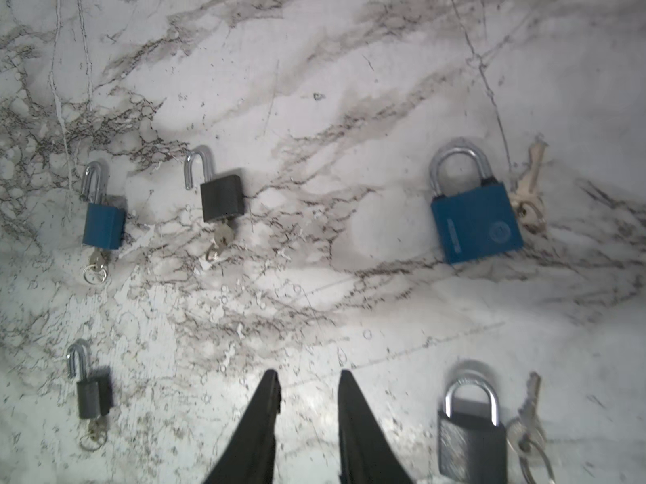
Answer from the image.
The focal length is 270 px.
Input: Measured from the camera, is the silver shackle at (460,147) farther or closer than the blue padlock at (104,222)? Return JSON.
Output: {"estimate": "closer"}
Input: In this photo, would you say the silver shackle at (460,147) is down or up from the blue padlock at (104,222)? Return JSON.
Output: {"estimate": "up"}
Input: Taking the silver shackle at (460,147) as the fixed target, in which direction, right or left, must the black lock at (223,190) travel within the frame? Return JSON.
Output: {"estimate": "right"}
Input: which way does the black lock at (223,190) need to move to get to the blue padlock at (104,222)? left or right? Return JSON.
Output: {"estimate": "left"}
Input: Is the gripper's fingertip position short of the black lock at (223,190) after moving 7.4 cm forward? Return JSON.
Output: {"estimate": true}
